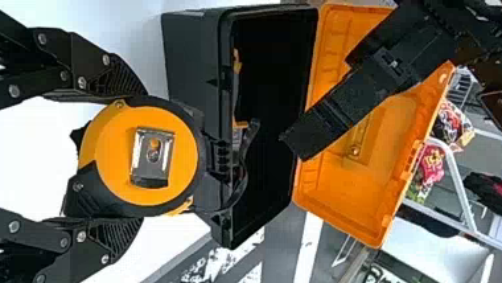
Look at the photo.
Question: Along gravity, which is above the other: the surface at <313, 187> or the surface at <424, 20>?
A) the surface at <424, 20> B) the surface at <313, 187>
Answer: A) the surface at <424, 20>

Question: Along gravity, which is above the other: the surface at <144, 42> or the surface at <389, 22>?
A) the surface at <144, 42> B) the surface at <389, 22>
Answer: B) the surface at <389, 22>

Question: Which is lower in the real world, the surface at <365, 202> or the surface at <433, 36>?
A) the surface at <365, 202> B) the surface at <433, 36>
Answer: A) the surface at <365, 202>

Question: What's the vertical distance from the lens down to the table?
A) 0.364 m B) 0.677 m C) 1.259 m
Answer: A) 0.364 m

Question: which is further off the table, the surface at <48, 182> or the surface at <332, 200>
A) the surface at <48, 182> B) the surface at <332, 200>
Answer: B) the surface at <332, 200>

